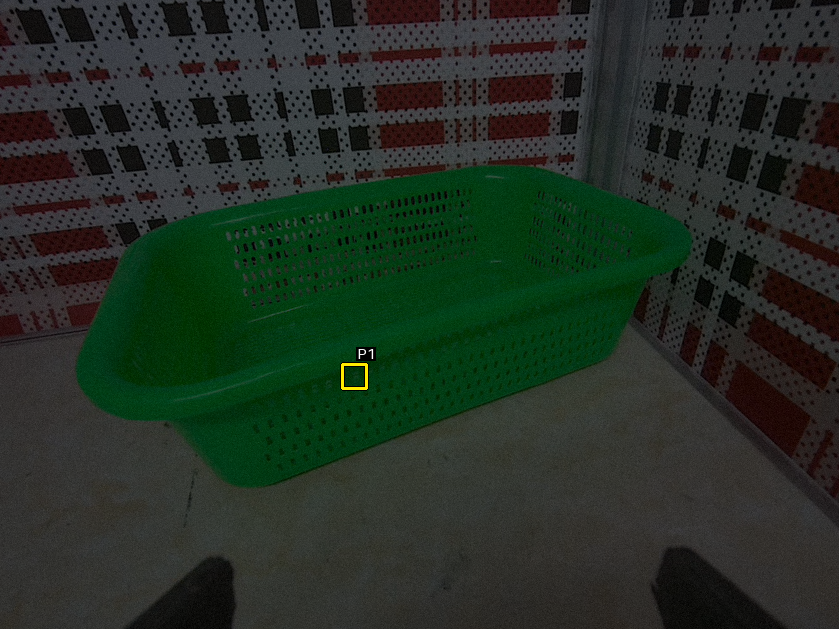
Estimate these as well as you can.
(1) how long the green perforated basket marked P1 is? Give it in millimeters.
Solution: 379
